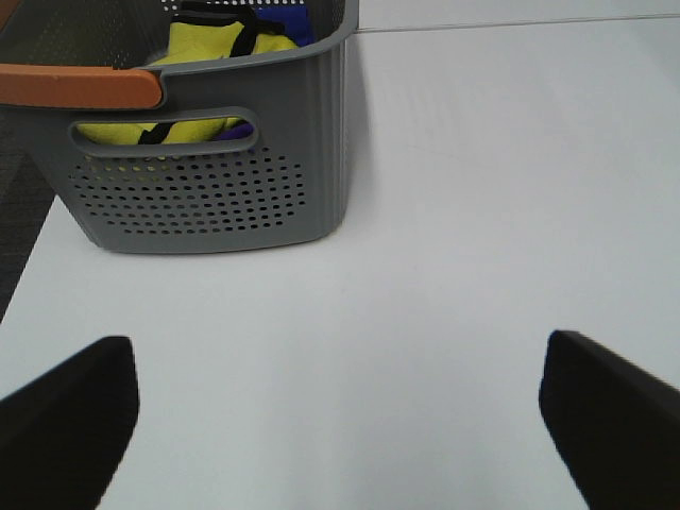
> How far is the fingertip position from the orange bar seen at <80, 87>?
25.0cm.
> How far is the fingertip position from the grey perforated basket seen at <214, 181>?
26.9cm.
